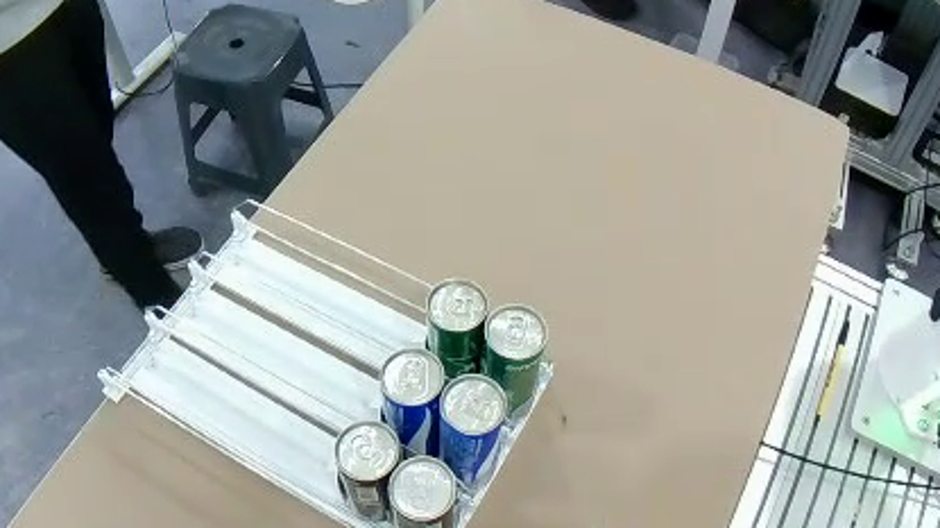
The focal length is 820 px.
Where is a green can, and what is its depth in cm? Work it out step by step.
Location: (517, 334)
Opposite edges: (486, 356), (543, 359)
Apparent span = sqrt((543 - 486)^2 + (359 - 356)^2) = 57 px
Real span: about 4.6 cm
Distance from the camera = focal length * real span / apparent span = 820 * 4.6 / 57 = 66.2 cm
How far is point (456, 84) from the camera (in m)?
1.002
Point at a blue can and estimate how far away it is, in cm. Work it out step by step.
Location: (472, 406)
Opposite edges: (440, 433), (499, 433)
Apparent span = 499 - 440 = 59 px
Real span: about 4.6 cm
Distance from the camera = focal length * real span / apparent span = 820 * 4.6 / 59 = 63.9 cm
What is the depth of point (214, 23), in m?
1.807
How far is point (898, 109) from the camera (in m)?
1.746
